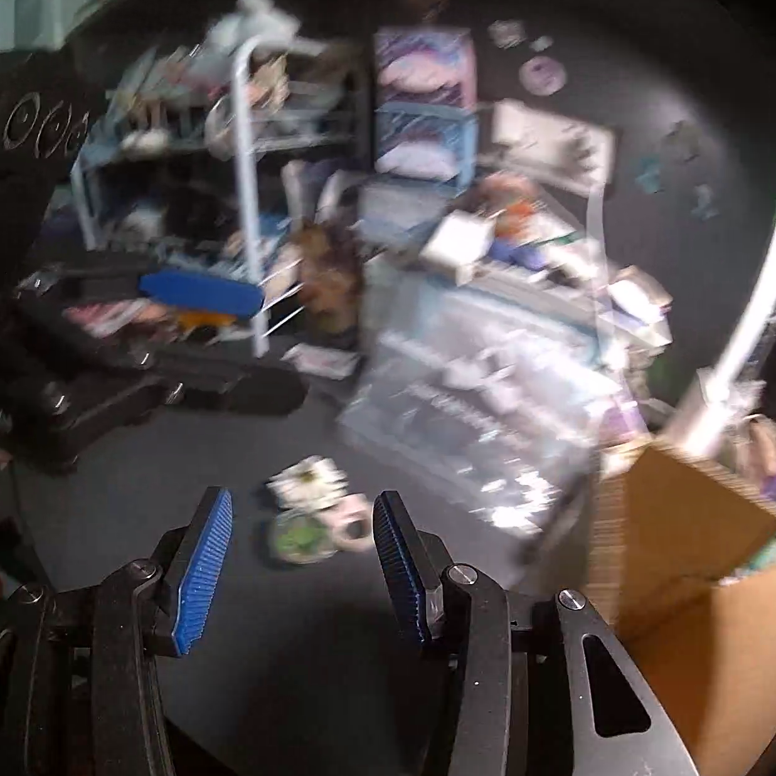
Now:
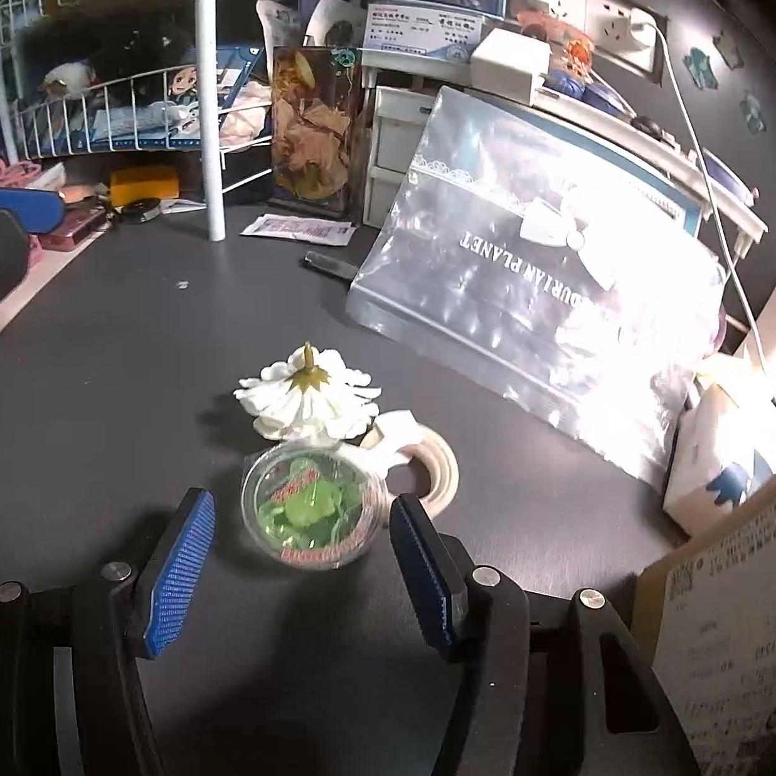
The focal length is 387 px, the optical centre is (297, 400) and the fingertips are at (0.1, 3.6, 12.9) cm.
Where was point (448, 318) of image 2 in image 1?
[399, 438]
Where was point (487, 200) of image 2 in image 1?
[429, 357]
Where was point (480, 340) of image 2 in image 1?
[419, 453]
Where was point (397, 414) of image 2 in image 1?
[357, 495]
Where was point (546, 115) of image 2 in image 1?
[474, 291]
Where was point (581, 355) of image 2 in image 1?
[491, 463]
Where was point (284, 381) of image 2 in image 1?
[293, 478]
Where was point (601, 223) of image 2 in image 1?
[510, 369]
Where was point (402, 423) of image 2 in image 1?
[358, 500]
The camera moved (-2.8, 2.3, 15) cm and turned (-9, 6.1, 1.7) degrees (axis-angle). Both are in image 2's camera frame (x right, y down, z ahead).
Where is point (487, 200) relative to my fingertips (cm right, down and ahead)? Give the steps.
In image 1: (429, 357)
Lens distortion: too large to triangulate
Estimated depth ≈ 18.1 cm
Right of the camera ≈ 10.9 cm
Down from the camera ≈ -11.5 cm
Offset = (right, down, depth) − fingertips = (10.9, -11.5, 18.1) − (0.1, 3.6, 12.9) = (10.8, -15.1, 5.2) cm
Would closing now pinch that exact spot? no
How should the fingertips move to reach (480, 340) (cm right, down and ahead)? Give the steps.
In image 1: (419, 453)
Lens distortion: too large to triangulate
Estimated depth ≈ 19.1 cm
Right of the camera ≈ 9.9 cm
Down from the camera ≈ -3.2 cm
Offset = (right, down, depth) − fingertips = (9.9, -3.2, 19.1) − (0.1, 3.6, 12.9) = (9.8, -6.8, 6.2) cm
Would closing now pinch that exact spot? no
